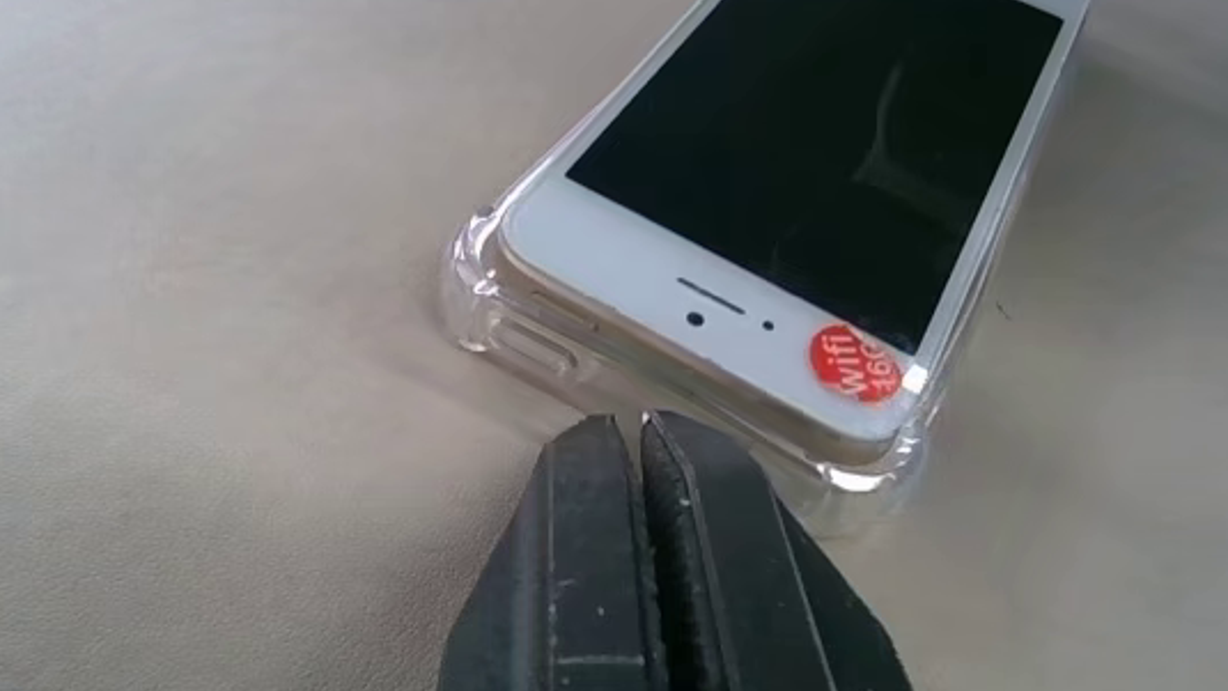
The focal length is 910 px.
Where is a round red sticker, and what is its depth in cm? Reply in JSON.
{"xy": [855, 366], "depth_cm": 10.7}
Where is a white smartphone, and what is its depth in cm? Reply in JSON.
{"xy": [783, 200], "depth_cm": 12.2}
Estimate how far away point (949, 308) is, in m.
0.115
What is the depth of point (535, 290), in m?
0.106
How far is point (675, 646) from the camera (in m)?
0.065
